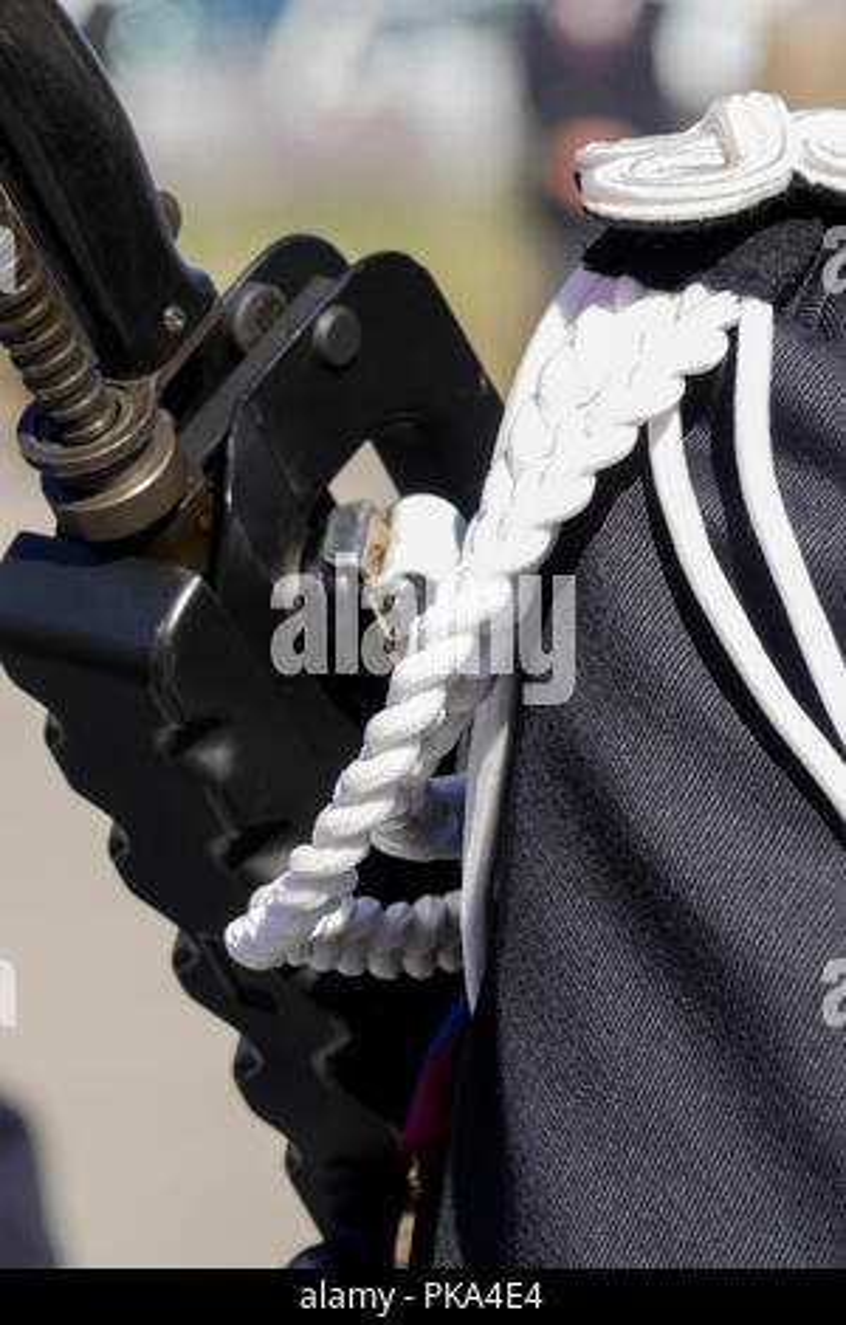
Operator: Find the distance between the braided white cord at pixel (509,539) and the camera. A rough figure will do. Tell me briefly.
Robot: Along the camera's viewing axis, the braided white cord at pixel (509,539) is 24 in out.
